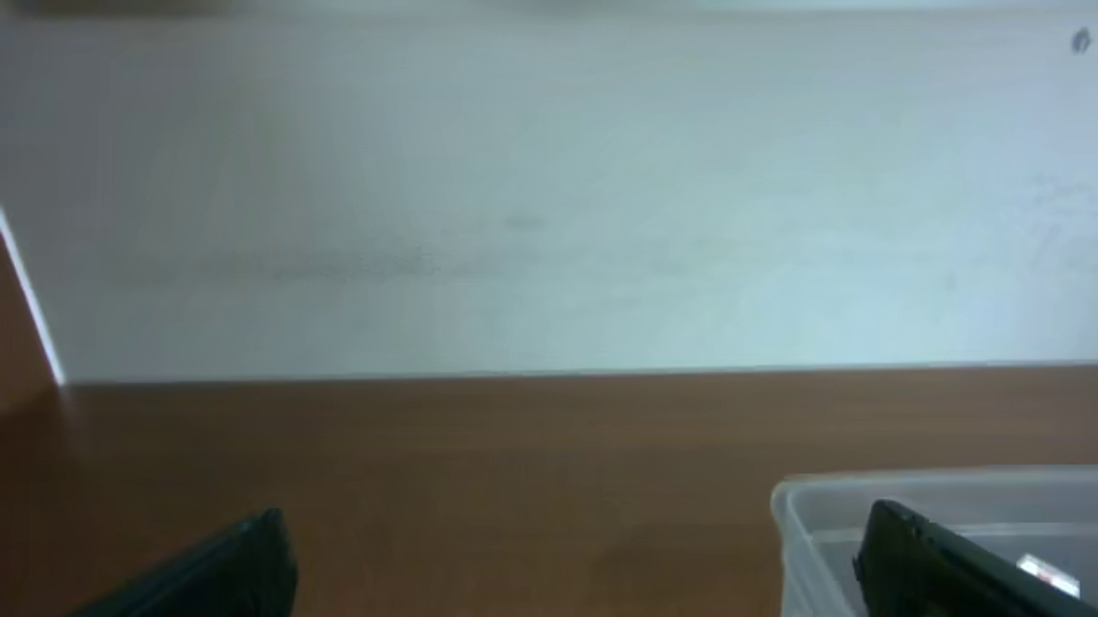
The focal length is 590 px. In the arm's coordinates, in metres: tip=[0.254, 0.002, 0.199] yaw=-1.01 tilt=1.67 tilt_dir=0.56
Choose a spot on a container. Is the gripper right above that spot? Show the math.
Container: at (1075, 516)
Where the gripper would land: below the picture
Gap right in the picture ≈ 0.259 m
Gap up in the picture ≈ 0.174 m
Picture right, in the arm's axes = (cos(yaw), sin(yaw)) = (cos(-1.01), sin(-1.01)) = (0.532, -0.847)
Picture up, in the arm's axes = (-sin(yaw), cos(yaw)) = (0.847, 0.532)
Move = gap right · picture right + gap up · picture up = 0.259 · (0.532, -0.847) + 0.174 · (0.847, 0.532) = (0.285, -0.127) m
Target = tip + move = (0.254, 0.002) + (0.285, -0.127) = (0.539, -0.125) m
Length of the move = √(0.285² + (-0.127)²) = 0.312 m
Lined up (within 0.02 m)? 0.312 ≥ 0.02, so no
